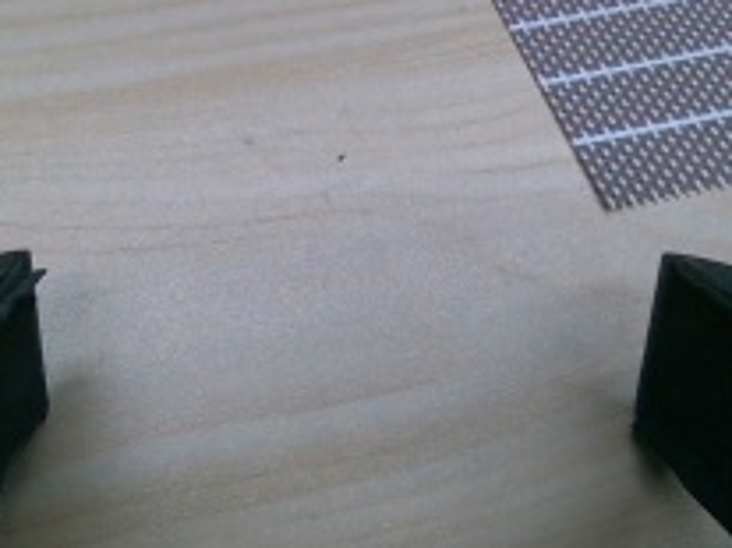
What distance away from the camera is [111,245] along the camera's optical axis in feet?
0.36

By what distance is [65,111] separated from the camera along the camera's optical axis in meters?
0.12

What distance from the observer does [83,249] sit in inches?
4.27

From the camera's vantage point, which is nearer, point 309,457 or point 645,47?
point 309,457

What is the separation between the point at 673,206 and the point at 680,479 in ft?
0.15

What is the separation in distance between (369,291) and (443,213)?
0.02m

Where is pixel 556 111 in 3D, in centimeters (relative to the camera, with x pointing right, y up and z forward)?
(3.1, 2.7, 12.9)

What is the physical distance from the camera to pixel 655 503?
10.1cm

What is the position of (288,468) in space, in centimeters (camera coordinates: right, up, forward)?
(-1.0, -2.5, 9.7)

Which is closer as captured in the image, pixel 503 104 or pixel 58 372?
pixel 58 372

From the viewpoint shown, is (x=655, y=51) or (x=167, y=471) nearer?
(x=167, y=471)

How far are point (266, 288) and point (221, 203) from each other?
0.052 ft

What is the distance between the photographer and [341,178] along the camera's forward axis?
11.9 centimetres

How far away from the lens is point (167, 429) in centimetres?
9.8

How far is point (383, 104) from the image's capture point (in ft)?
0.41

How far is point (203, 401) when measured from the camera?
0.10 meters

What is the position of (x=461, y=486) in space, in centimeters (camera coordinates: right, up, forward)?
(1.2, -2.7, 9.9)

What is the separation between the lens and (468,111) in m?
0.13

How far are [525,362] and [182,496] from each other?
1.92 inches

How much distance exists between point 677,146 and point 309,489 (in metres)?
0.08

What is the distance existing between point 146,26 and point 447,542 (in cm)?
9.6
